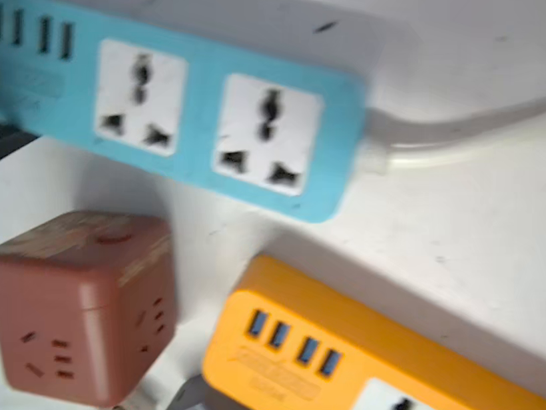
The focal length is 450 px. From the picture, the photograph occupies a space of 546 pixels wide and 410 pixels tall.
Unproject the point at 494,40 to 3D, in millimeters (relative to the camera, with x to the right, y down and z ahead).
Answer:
(77, -53, 155)

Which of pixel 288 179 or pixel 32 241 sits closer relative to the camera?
pixel 288 179

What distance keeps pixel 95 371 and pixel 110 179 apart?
0.082 meters

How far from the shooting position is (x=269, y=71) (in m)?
0.147

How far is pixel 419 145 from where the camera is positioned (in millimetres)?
172

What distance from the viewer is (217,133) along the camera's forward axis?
6.18 inches

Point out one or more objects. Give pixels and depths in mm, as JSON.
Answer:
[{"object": "brown cube", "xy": [75, 307], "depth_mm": 163}]

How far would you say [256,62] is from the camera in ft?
0.483

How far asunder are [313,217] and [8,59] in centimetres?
12.9

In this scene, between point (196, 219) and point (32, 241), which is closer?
point (32, 241)

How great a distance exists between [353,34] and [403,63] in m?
0.021

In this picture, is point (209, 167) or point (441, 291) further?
point (441, 291)

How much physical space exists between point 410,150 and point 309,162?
4.6 cm

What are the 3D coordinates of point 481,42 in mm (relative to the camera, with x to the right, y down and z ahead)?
(73, -53, 156)

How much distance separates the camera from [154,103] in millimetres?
160

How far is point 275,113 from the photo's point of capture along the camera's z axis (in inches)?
5.90

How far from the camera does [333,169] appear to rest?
5.90 inches

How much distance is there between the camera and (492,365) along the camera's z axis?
189 millimetres
